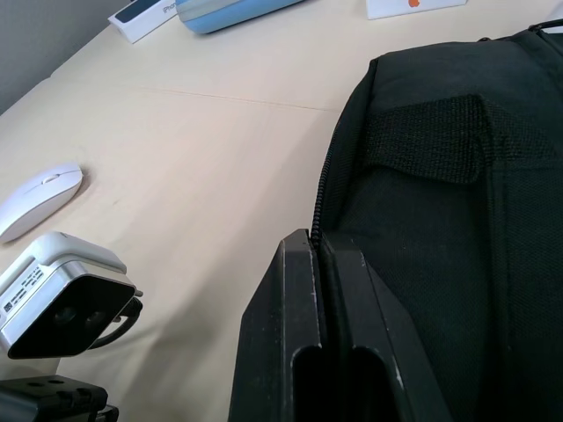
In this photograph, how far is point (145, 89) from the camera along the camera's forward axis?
1.362ft

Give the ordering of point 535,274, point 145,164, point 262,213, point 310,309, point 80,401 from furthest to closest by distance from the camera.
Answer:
point 145,164, point 262,213, point 80,401, point 535,274, point 310,309

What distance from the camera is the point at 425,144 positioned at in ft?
0.412

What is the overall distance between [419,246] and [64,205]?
0.331 metres

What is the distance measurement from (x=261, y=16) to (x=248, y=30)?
0.034m

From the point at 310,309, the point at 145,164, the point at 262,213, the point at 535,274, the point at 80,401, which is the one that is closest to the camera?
the point at 310,309

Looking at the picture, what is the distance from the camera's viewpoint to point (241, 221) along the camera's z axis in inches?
8.83

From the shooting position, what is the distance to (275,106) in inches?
11.83

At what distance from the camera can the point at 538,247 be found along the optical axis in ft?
0.310

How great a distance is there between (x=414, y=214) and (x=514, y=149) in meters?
0.038

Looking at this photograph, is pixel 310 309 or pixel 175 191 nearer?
pixel 310 309

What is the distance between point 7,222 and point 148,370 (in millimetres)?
233

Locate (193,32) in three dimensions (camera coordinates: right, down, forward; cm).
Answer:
(-11.8, -23.4, 45.6)

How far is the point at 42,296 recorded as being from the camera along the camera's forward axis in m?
0.120

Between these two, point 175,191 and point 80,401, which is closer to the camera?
point 80,401

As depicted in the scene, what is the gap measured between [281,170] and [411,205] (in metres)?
0.137

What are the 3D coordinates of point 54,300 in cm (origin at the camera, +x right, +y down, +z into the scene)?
(-8.0, 3.2, 12.0)

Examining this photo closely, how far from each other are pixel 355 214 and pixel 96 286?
10.1 cm

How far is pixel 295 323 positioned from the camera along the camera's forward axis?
0.200 ft

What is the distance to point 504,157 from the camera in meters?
0.112

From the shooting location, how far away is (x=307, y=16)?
0.396 metres

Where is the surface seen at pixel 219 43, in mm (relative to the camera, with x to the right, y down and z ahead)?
(-79, -204, 426)
